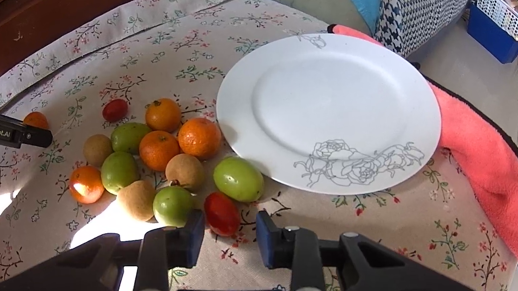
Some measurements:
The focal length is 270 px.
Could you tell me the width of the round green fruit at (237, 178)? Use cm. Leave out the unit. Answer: 3.6
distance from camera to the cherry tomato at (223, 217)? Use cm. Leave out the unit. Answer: 16.2
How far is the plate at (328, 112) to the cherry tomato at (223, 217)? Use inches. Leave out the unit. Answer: 5.2
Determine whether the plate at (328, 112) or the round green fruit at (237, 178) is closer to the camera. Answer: round green fruit
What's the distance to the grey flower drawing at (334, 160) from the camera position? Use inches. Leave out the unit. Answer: 7.4
